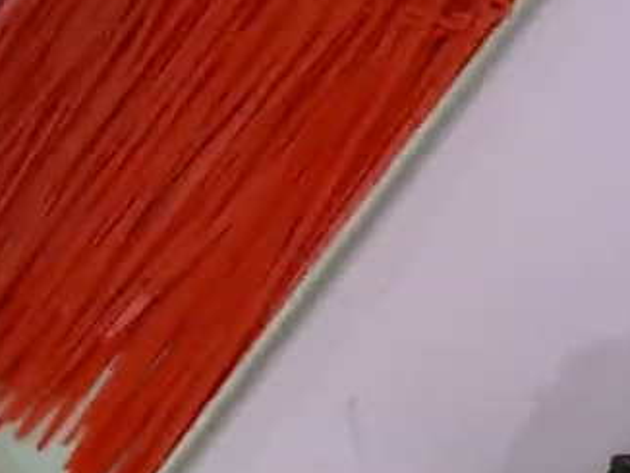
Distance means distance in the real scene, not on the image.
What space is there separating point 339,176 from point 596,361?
12.2 cm

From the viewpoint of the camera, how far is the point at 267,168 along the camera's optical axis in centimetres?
32.6

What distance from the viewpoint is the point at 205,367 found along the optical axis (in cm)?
30.6

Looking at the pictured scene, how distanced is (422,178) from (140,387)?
14.6cm

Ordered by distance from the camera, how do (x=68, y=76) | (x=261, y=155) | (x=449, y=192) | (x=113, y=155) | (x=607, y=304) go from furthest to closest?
1. (x=68, y=76)
2. (x=113, y=155)
3. (x=261, y=155)
4. (x=449, y=192)
5. (x=607, y=304)

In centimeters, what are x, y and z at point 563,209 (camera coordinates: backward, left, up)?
(-28.9, -9.1, 1.0)

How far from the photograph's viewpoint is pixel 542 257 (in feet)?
0.940

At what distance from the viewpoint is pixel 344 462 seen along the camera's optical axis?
0.287 meters

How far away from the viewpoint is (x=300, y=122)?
0.325 metres

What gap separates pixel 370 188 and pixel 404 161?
18 mm

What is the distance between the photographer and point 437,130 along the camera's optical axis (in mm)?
314

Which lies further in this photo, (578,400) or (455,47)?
(455,47)

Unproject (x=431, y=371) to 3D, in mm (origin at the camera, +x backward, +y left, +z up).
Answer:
(-287, -43, -50)

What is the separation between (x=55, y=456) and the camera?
32.6cm

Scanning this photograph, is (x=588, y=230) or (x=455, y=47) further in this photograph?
(x=455, y=47)

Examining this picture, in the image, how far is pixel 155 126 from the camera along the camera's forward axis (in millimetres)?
349

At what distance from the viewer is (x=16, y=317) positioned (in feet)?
1.139

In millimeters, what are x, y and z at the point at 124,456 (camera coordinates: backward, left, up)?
(-310, 79, -92)

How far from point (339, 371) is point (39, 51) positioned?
236 mm

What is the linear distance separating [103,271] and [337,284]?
10.9cm

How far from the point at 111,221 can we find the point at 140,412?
8.9cm

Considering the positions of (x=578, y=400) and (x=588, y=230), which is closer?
(x=578, y=400)

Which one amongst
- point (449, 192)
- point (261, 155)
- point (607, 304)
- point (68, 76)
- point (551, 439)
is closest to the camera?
point (551, 439)
